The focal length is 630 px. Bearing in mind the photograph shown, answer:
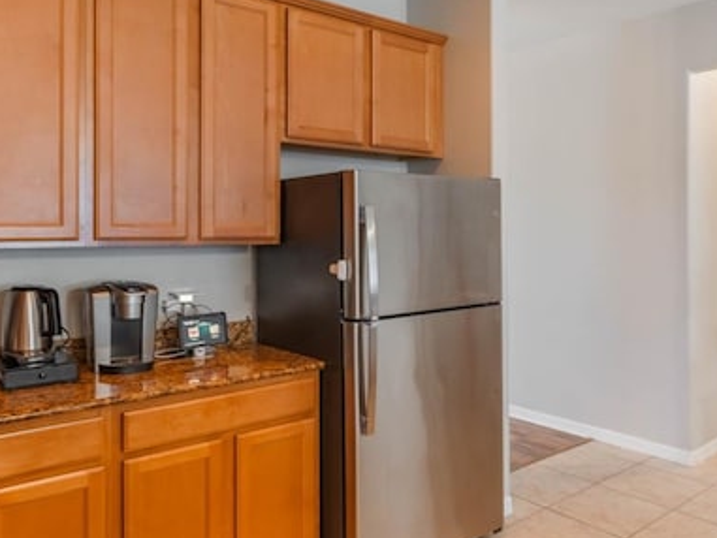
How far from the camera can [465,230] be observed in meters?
2.68

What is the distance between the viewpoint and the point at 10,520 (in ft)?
6.57

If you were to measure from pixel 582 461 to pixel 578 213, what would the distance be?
5.25 feet

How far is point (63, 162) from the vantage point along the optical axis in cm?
231

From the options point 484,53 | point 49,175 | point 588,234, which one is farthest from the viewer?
point 588,234

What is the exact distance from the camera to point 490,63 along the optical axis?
2987mm

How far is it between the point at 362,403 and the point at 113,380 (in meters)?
0.86

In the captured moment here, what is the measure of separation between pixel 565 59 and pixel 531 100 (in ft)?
1.28

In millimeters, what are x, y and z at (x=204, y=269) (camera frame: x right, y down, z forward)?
(-668, -2, 2921)

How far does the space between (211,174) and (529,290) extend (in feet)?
9.01

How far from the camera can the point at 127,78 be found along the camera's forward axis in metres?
2.41

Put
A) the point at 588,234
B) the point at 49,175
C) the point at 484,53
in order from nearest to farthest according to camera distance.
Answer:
the point at 49,175 < the point at 484,53 < the point at 588,234

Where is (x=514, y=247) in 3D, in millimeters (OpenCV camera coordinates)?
(1178, -163, 4659)

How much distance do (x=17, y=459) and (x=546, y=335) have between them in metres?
3.37

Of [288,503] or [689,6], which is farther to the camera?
[689,6]

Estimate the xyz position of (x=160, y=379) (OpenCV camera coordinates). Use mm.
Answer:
(-676, 378, 2353)

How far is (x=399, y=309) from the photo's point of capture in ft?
8.17

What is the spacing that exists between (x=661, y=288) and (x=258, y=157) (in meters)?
2.56

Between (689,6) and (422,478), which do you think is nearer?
(422,478)

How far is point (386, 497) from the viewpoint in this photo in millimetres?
2506

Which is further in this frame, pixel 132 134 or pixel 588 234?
pixel 588 234

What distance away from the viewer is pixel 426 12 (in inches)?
131

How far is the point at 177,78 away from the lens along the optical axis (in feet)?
8.25
